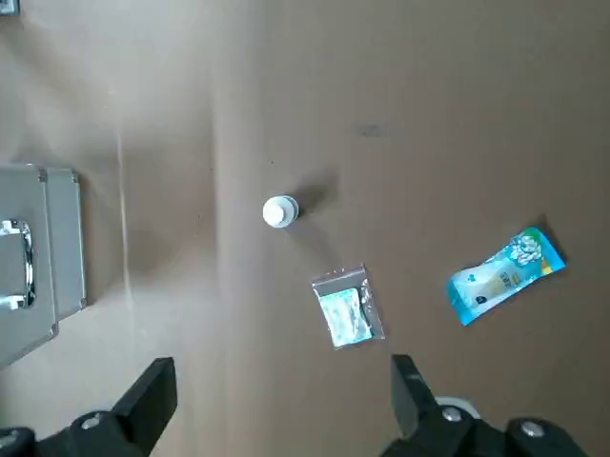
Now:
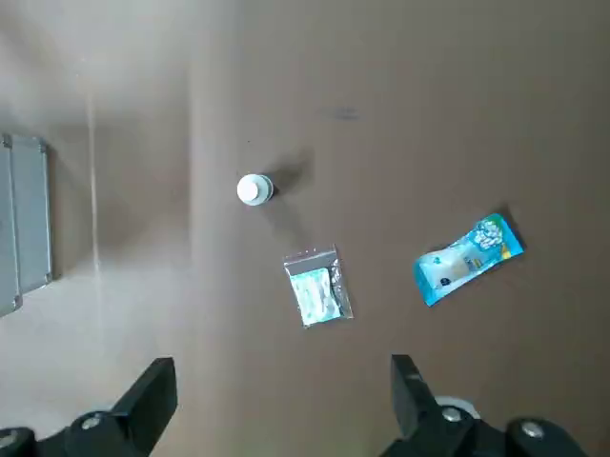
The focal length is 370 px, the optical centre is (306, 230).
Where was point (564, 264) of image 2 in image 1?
out of view
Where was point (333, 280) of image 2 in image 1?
[362, 300]
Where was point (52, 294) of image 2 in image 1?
[87, 320]
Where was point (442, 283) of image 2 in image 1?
[478, 301]
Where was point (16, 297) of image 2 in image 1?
[53, 325]
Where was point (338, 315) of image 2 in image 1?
[370, 336]
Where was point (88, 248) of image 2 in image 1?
[119, 273]
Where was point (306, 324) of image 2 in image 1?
[336, 345]
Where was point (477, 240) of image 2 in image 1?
[513, 256]
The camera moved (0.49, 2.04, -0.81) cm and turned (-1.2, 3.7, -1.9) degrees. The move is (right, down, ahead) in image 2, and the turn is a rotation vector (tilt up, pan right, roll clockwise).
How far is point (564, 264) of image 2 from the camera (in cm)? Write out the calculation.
Match in image 1: out of view, so can't triangulate
Depth ≈ 59.3 cm
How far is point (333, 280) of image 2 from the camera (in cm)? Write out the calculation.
Match in image 1: (362, 300)
Lens distortion: small
Without the rotation = (362, 300) rotated by (1.2, -3.7, 1.9) degrees = (335, 293)
Parallax in y = 293 - 280 = 13 px
Pixels from centre = 293 - 230 = 63 px
Depth = (focal length · move down - pixels from centre · move ahead) / parallax = (370 · 2.04 - 63 · (-0.81)) / 13 = (754.8 - (-51.03)) / 13 = 805.83 / 13 = 62.0 cm
